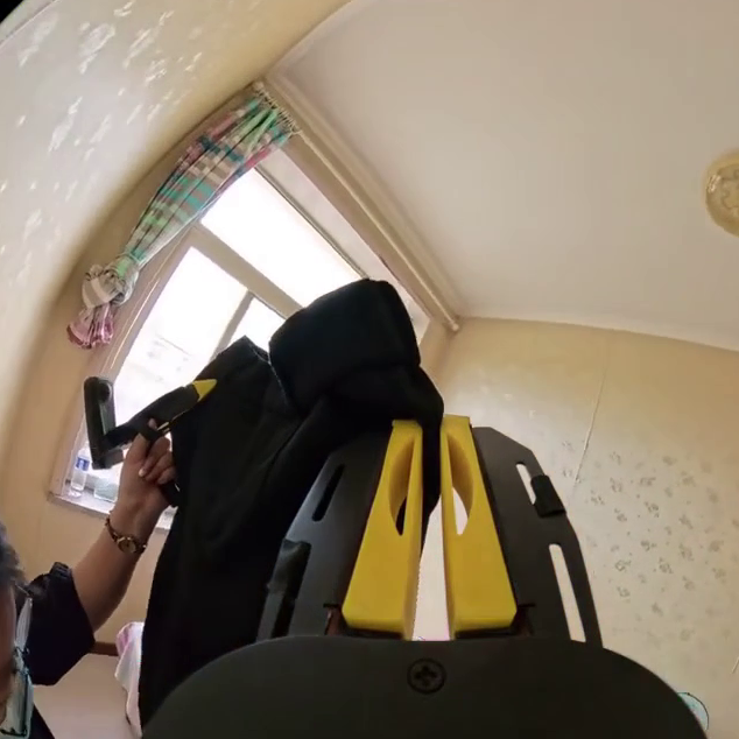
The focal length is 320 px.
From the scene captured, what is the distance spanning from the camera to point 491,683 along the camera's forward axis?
0.033 metres

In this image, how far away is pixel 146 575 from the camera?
1084mm

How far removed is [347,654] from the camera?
0.135 feet

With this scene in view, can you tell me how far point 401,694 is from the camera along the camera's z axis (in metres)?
0.034

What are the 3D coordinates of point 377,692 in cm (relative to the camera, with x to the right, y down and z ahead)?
(-0.1, 5.0, 3.4)

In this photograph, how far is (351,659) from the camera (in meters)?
0.040

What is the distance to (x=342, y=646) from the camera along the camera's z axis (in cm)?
4.3

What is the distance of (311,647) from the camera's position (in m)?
0.043

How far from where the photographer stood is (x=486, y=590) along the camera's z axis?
0.053 metres

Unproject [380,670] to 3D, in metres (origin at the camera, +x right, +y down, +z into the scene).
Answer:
(0.000, 0.048, 0.038)

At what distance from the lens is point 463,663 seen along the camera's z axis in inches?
1.45

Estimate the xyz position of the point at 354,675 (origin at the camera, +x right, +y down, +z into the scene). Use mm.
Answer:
(-5, 48, 38)
